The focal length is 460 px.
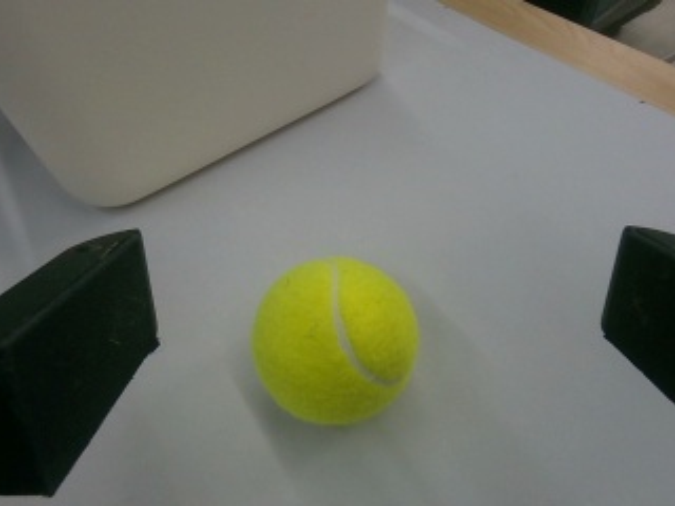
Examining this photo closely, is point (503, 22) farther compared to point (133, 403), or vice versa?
point (503, 22)

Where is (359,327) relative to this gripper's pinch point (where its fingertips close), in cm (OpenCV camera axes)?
(-0.3, 1.7, 4.6)

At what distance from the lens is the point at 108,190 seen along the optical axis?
264 millimetres

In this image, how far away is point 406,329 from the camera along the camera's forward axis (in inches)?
6.66

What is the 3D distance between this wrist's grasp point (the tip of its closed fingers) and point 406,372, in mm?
71

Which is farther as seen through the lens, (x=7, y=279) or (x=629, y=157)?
(x=629, y=157)

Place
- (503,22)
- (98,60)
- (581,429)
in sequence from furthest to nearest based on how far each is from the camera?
1. (503,22)
2. (98,60)
3. (581,429)

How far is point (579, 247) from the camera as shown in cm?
24.7

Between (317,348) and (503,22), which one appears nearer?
(317,348)

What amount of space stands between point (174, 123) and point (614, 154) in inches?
10.69

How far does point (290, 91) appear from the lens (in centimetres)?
29.5

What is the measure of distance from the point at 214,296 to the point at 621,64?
379 mm

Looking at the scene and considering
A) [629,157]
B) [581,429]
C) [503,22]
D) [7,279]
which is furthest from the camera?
[503,22]

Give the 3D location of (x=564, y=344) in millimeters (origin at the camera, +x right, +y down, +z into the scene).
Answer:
(107, 43, 213)

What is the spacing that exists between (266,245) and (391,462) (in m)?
0.13

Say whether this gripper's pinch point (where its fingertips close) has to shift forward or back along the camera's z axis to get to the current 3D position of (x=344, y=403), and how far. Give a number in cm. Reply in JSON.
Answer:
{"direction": "forward", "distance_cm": 4.8}

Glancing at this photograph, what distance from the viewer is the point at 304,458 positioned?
0.19 metres

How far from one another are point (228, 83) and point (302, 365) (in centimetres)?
17.9

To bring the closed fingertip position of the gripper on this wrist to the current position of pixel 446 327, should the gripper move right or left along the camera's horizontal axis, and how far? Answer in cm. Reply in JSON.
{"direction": "right", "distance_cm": 4.2}

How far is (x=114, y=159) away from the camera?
9.83 inches

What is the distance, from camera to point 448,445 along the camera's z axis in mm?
188

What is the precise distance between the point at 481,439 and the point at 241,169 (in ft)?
0.69

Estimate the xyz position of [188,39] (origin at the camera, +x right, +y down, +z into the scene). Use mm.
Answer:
(-75, -108, 231)

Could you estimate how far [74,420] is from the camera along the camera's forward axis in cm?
6.8

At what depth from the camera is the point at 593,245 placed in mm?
247

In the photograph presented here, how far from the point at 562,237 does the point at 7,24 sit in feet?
0.91

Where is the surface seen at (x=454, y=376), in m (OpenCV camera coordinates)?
(0.053, 0.056, 0.206)
